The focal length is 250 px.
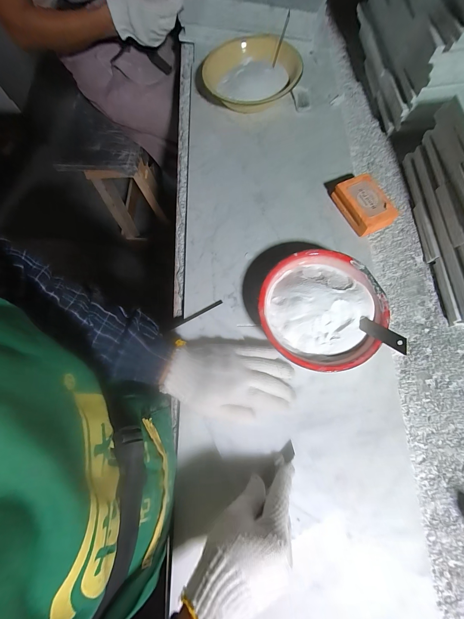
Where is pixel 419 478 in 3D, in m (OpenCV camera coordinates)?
(0.242, 0.218, 0.327)

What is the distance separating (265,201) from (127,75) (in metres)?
0.564

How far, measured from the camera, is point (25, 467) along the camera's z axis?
5.72 inches

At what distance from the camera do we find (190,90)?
1.809 feet

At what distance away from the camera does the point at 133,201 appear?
1.206m

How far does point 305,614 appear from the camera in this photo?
0.286 metres

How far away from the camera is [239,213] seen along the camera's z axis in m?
0.445

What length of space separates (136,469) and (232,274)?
287 mm

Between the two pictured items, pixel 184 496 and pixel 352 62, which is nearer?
pixel 184 496

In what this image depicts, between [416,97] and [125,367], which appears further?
[416,97]

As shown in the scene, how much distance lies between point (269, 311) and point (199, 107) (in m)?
0.465

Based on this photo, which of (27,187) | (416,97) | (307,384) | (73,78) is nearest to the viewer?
(307,384)

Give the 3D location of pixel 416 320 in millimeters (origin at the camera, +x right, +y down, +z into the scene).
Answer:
(279, 17, 384)

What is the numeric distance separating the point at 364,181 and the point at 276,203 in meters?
0.144

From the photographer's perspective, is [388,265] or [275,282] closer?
[275,282]

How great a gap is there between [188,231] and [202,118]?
26.5cm

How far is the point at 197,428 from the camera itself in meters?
0.344

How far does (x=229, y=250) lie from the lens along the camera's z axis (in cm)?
42.2

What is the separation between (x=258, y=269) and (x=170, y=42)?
626mm

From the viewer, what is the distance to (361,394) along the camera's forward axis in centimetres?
34.9

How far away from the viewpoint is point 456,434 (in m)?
0.338

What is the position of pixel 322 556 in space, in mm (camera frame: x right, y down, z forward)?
(106, 291, 299)

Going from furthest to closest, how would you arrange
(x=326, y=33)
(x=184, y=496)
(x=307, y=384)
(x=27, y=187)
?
1. (x=27, y=187)
2. (x=326, y=33)
3. (x=307, y=384)
4. (x=184, y=496)
